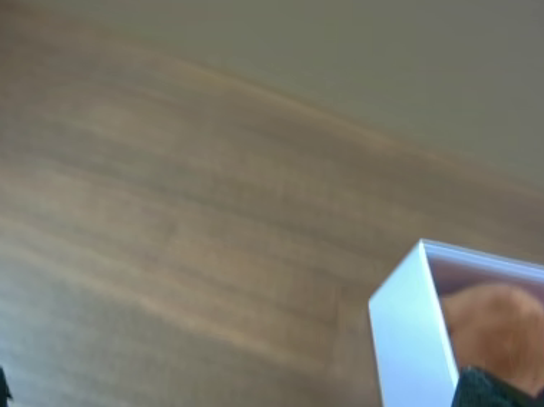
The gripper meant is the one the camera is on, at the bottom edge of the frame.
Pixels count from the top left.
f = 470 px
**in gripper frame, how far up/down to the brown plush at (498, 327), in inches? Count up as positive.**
-5.7

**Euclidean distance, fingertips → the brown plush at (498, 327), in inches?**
12.4

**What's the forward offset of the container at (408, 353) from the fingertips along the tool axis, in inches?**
7.7

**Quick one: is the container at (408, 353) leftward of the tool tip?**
no

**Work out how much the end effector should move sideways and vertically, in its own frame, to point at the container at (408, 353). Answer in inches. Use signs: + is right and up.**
5.1, -6.5

